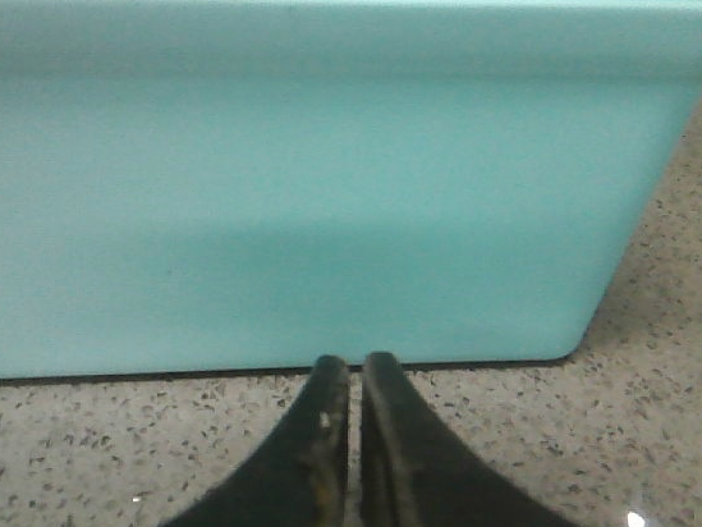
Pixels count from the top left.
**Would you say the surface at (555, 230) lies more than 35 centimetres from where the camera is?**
no

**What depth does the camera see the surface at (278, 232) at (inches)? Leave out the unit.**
5.7

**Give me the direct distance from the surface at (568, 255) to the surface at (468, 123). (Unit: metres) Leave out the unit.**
0.047

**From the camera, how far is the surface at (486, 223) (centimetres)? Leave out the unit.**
14.6

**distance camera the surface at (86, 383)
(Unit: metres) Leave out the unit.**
0.178

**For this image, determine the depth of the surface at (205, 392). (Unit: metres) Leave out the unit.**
0.176

